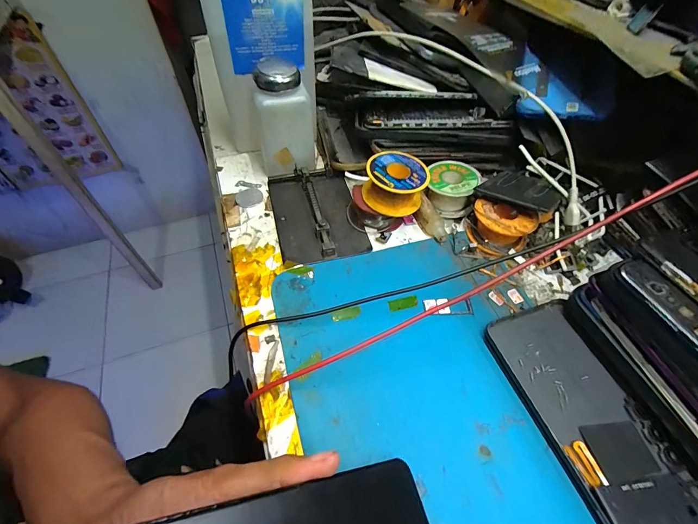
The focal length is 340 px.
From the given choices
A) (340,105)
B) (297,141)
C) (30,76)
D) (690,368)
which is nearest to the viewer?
(690,368)

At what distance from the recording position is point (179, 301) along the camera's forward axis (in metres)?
1.421

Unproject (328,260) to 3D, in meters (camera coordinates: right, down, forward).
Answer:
(-0.018, -0.002, 0.297)

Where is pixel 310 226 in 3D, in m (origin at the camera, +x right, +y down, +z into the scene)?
(-0.036, -0.033, 0.319)

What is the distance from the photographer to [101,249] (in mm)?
1479

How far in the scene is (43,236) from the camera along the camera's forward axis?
1.461 meters

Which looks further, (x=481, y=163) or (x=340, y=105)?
(x=340, y=105)

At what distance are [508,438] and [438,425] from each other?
4.3 centimetres

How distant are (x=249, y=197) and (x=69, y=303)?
1.429m

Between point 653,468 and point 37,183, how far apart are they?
71.88 inches

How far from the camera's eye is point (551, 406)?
0.222 m

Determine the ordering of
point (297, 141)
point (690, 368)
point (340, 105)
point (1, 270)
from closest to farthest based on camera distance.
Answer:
point (690, 368) → point (297, 141) → point (340, 105) → point (1, 270)

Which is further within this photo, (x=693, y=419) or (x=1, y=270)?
(x=1, y=270)

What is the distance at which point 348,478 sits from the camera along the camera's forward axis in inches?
6.67

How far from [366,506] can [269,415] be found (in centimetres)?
8.4

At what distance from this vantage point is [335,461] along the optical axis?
161 mm

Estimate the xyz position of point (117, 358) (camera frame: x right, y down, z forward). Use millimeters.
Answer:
(-781, 325, 1151)

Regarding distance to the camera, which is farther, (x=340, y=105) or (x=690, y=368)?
(x=340, y=105)

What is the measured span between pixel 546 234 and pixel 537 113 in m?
0.107

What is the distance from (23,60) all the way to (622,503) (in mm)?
1595

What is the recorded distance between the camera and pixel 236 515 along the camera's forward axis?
12.9cm

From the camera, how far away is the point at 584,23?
0.271 m

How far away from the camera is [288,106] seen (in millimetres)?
307
